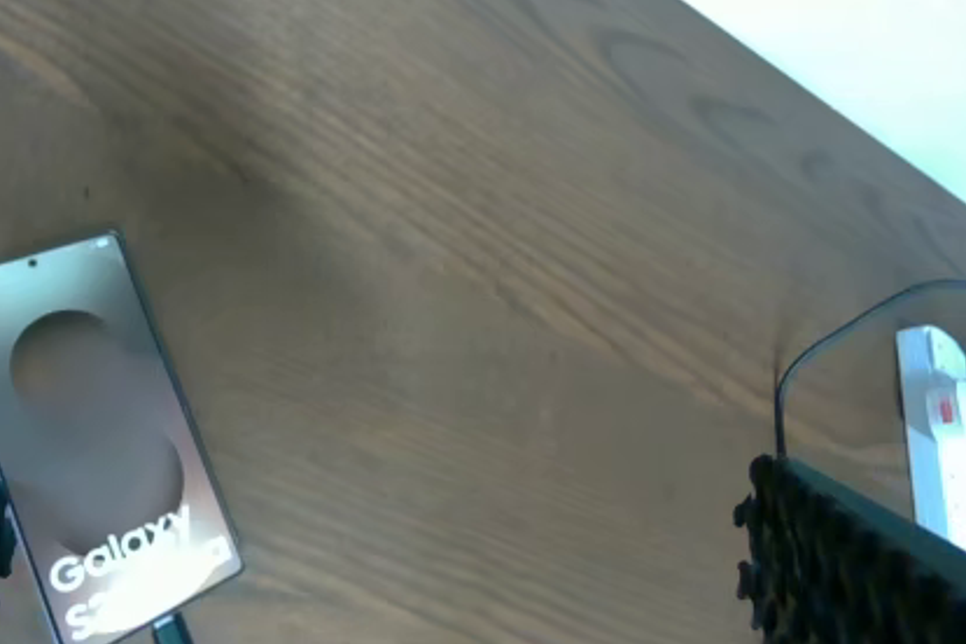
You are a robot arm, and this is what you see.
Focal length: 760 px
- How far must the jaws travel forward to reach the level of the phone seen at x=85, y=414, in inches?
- Something like 7.0 in.
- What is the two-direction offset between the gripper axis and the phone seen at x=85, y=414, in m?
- Move 0.128 m to the left and 0.136 m down.
